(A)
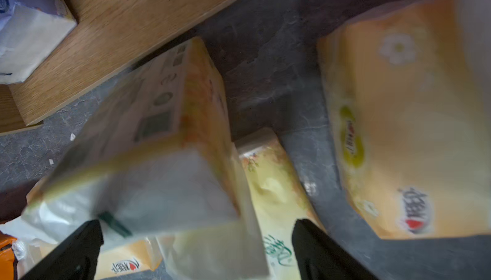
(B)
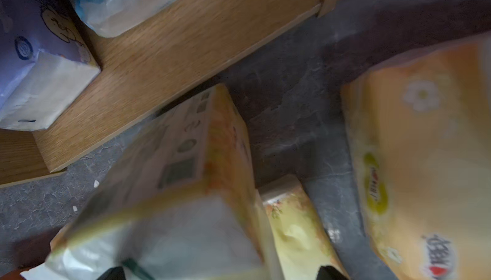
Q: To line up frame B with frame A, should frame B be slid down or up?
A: up
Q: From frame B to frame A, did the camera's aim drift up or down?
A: down
